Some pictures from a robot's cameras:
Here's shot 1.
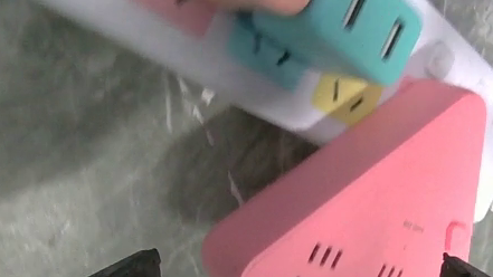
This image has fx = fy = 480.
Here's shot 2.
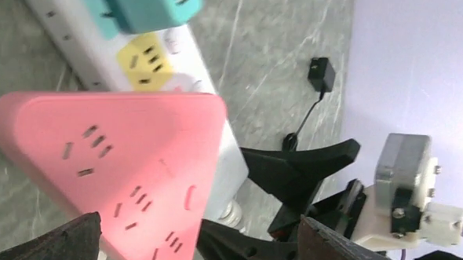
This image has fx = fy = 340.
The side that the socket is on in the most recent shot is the left.
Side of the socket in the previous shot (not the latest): right.
